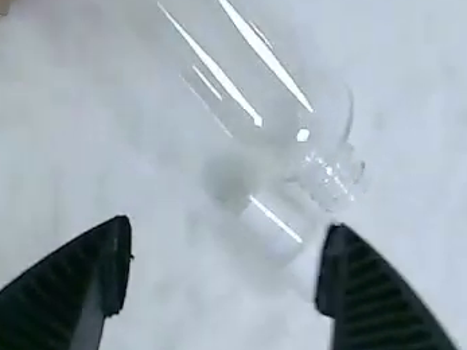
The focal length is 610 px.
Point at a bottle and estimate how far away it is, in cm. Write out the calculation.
Location: (260, 119)
Edges: (157, 108), (272, 10)
Size in pixels = sqrt((272 - 157)^2 + (108 - 10)^2) = 151 px
Physical size: about 5.0 cm
Distance from the camera = focal length * physical size / size in pixels = 610 * 5.0 / 151 = 20.2 cm
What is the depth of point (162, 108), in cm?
20.6
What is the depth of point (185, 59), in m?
0.203
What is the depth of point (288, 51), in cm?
20.2
